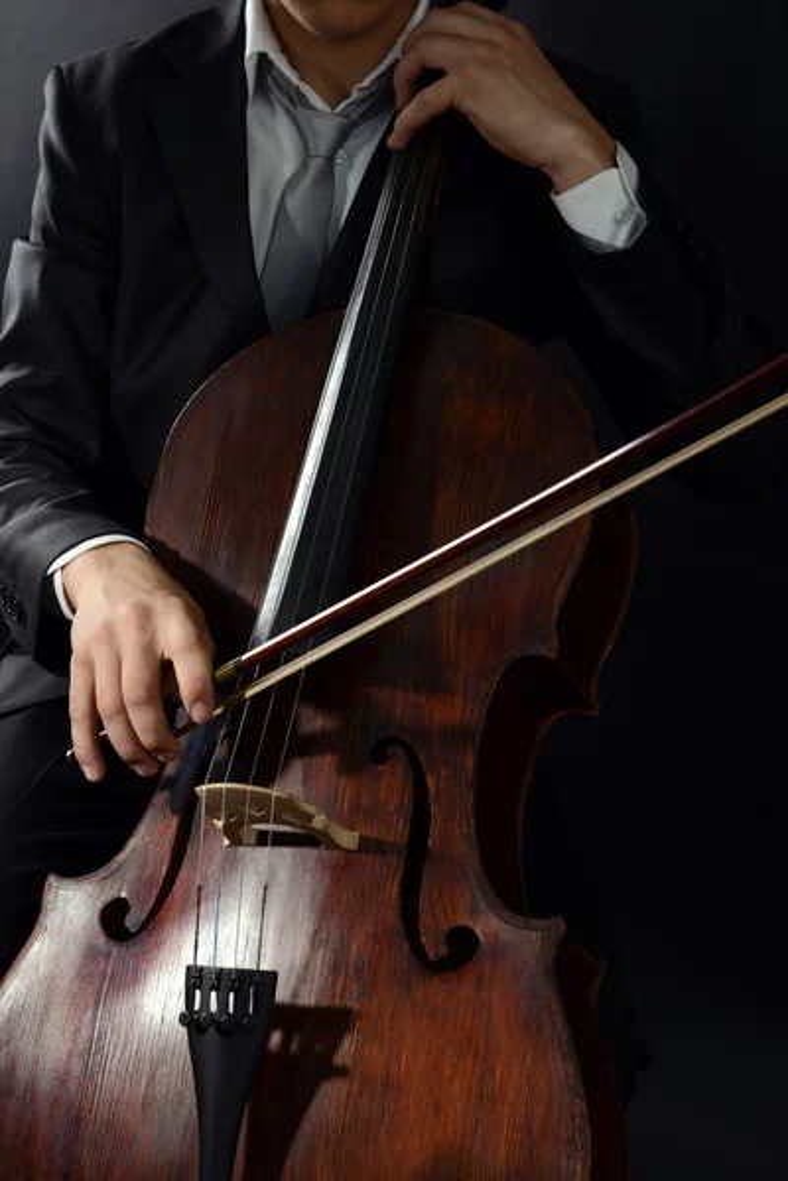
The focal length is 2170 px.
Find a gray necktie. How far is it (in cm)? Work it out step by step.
Position in the image: (302, 211)
Opposite edges: (286, 327), (314, 109)
Size in the image = √((314 − 286)² + (327 − 109)²) = 220 px
Real size ≈ 16.6 cm
Distance from the camera = focal length × real size / size in the image = 2170 × 16.6 / 220 = 163.7 cm
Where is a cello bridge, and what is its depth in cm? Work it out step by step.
Position in the image: (266, 813)
Opposite edges: (197, 794), (359, 837)
Size in the image = √((359 − 197)² + (837 − 794)²) = 168 px
Real size ≈ 9.5 cm
Distance from the camera = focal length × real size / size in the image = 2170 × 9.5 / 168 = 122.7 cm
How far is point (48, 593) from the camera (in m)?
1.434
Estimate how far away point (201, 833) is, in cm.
126.4
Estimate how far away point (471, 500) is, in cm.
136.8
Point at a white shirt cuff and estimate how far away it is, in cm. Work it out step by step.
Position in the image: (605, 207)
Opposite edges: (588, 247), (629, 154)
Size in the image = √((629 − 588)² + (247 − 154)²) = 102 px
Real size ≈ 6.9 cm
Distance from the camera = focal length × real size / size in the image = 2170 × 6.9 / 102 = 146.8 cm
